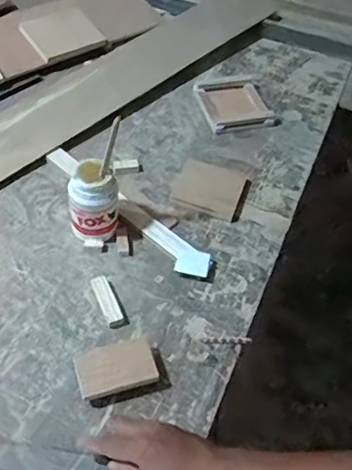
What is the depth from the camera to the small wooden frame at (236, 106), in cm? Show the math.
Edge pixels: (194, 88), (279, 122)
True size across the view ~ 20.0 cm
Apparent size = sqrt((279 - 194)**2 + (122 - 88)**2) = 92 px
Focal length ~ 510 px
Depth = focal length * true size / apparent size = 510 * 20.0 / 92 = 110.9 cm
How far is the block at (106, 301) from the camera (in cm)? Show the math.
Edge pixels: (96, 276), (120, 327)
True size across the view ~ 8.4 cm
Apparent size = sqrt((120 - 96)**2 + (327 - 276)**2) = 56 px
Depth = focal length * true size / apparent size = 510 * 8.4 / 56 = 76.5 cm
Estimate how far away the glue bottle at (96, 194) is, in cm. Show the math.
Edge pixels: (92, 158), (92, 240)
True size across the view ~ 13.2 cm
Apparent size = 240 - 158 = 82 px
Depth = focal length * true size / apparent size = 510 * 13.2 / 82 = 82.1 cm
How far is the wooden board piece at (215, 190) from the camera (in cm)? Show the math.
Edge pixels: (176, 177), (245, 200)
True size across the view ~ 13.3 cm
Apparent size = sqrt((245 - 176)**2 + (200 - 177)**2) = 73 px
Depth = focal length * true size / apparent size = 510 * 13.3 / 73 = 92.9 cm
